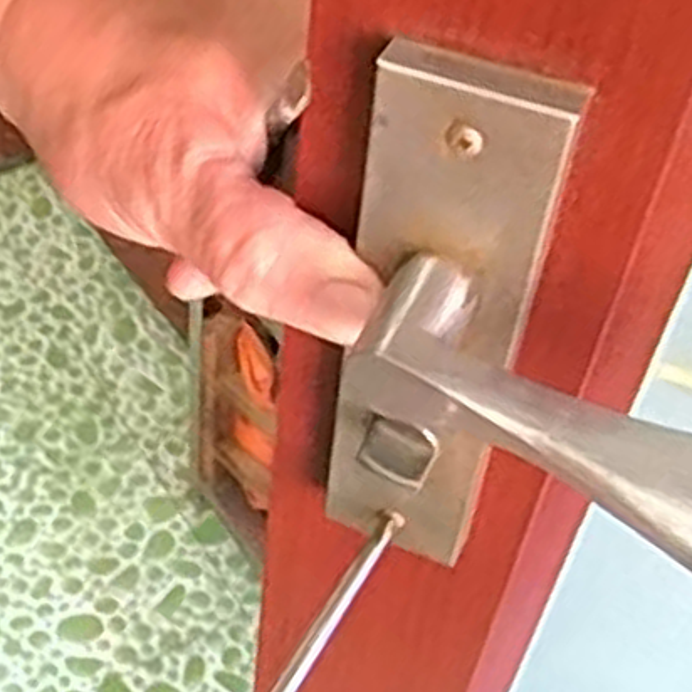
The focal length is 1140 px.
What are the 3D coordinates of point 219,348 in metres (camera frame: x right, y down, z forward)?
(-0.127, 0.003, 1.129)

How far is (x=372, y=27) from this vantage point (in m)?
0.230

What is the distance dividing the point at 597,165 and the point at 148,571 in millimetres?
1137

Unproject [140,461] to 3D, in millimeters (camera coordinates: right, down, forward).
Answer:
(-255, 142, 1393)

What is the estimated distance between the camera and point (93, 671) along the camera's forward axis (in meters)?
1.210

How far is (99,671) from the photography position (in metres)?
1.212

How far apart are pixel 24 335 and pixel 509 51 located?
4.447 ft

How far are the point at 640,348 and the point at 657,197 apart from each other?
0.137ft

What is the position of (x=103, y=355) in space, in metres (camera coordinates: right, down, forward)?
(-0.321, 0.012, 1.489)

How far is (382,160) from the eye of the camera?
0.239m

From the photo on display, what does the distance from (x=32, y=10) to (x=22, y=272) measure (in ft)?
4.402

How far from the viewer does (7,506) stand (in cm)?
132.3

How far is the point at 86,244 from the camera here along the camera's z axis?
5.299 feet

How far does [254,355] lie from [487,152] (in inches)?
34.84

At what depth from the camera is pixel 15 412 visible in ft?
4.647

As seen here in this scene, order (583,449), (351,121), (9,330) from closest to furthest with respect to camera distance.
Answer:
(583,449)
(351,121)
(9,330)

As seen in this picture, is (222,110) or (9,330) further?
(9,330)

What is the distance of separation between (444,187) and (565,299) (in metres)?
0.040

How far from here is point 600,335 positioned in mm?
256

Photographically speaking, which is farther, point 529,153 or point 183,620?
point 183,620

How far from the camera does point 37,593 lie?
125.7 cm

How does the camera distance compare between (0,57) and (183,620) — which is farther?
(183,620)

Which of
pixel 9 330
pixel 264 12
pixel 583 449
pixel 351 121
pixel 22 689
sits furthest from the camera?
pixel 9 330
